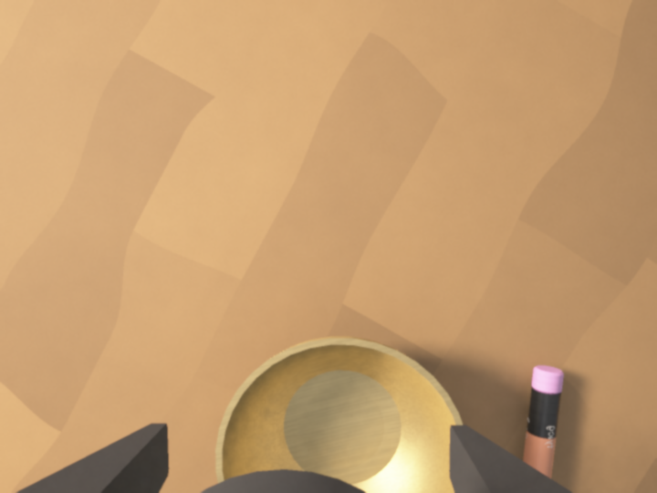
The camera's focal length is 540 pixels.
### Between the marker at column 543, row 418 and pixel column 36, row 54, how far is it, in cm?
32.3

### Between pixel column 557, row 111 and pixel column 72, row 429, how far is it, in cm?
30.9

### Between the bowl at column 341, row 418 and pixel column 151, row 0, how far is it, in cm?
24.0

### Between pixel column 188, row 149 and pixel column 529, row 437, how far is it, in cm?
23.2

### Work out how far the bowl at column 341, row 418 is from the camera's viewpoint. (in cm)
28.5

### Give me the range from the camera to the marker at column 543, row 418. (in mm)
271

